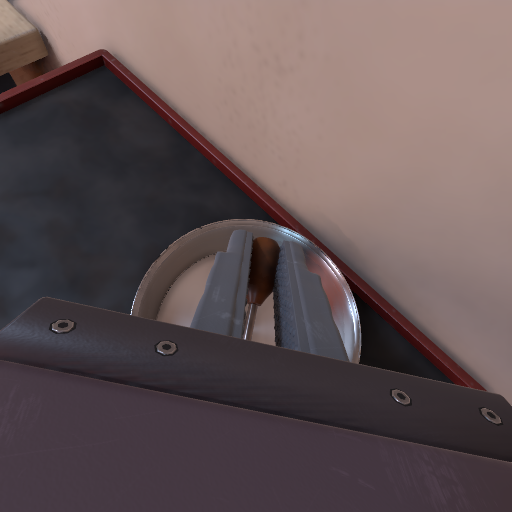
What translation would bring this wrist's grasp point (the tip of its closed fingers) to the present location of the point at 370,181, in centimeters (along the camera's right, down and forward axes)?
(6.8, -4.6, 2.1)

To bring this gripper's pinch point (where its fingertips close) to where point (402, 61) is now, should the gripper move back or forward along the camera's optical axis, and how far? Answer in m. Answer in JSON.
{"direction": "back", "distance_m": 0.037}

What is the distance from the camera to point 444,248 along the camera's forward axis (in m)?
0.200

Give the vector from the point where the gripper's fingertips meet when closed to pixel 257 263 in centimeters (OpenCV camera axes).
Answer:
(-0.3, 0.4, -1.3)

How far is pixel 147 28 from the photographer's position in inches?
10.49

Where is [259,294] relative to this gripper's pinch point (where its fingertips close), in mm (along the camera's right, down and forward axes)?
(-2, 20, -16)

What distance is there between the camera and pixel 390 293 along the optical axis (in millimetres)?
267

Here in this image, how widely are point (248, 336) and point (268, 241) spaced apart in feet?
0.167

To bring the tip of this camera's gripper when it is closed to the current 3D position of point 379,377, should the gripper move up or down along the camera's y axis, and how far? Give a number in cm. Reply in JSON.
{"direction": "down", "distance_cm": 2.8}

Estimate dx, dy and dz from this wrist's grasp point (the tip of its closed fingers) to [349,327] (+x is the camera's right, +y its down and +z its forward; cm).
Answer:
(6.1, 5.0, 4.3)

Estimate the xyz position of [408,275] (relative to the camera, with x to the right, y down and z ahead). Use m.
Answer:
(0.110, 0.014, 0.238)

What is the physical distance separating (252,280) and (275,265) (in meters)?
0.016

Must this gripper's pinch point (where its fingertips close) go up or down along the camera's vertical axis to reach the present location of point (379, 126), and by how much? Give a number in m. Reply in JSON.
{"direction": "up", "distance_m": 0.069}

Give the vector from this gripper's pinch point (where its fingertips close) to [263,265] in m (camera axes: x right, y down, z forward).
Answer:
(0.000, 0.005, -0.014)

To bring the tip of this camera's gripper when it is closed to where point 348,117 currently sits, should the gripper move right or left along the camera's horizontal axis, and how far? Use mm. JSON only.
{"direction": "right", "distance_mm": 49}

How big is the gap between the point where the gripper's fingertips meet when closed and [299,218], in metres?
0.114

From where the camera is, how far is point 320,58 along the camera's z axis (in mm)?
176

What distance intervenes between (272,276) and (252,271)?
0.011 meters

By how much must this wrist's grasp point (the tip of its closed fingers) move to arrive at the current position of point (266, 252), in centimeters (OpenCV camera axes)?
(0.2, -0.2, -1.1)

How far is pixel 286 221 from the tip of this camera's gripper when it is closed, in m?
0.105
